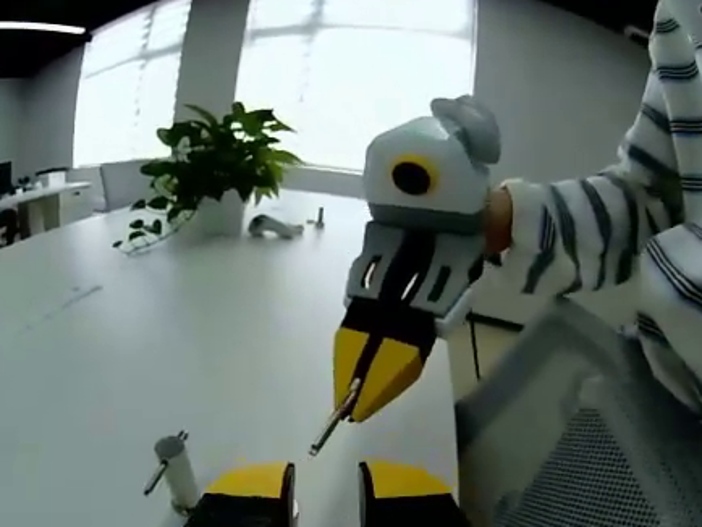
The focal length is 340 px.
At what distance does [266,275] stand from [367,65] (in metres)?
2.236

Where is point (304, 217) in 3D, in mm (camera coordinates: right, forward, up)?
(-164, 1231, 169)

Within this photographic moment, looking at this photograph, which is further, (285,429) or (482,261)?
(285,429)

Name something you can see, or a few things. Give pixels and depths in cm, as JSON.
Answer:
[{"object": "potted plant", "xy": [211, 162], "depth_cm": 78.7}, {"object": "upright metal pin", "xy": [173, 467], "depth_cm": 15.2}]

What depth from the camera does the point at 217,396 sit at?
0.296m

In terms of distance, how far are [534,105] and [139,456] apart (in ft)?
8.698

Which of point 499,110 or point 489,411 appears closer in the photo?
point 489,411

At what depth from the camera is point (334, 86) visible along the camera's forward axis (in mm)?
2335

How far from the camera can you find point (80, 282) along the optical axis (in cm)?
48.6

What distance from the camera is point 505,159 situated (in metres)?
2.147

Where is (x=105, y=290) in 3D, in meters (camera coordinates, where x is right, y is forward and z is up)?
(-0.416, 0.475, -0.032)

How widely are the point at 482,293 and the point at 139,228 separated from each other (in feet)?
7.479

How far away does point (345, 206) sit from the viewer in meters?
1.620

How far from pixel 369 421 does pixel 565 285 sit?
226mm

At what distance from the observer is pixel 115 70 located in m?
2.636

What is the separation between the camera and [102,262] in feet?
1.936

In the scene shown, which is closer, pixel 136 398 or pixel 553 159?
pixel 136 398

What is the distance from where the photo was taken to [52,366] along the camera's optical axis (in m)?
0.270
